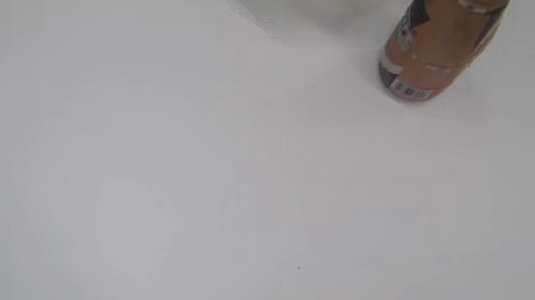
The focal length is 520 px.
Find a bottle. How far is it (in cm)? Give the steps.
Pixel: (447, 28)
Endpoints: (409, 7), (479, 53)
Size in pixels = sqrt((479 - 409)^2 + (53 - 7)^2) = 84 px
True size ≈ 5.4 cm
Depth = focal length * true size / size in pixels = 520 * 5.4 / 84 = 33.4 cm
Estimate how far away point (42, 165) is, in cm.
39.2
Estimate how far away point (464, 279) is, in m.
0.382
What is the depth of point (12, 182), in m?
0.389
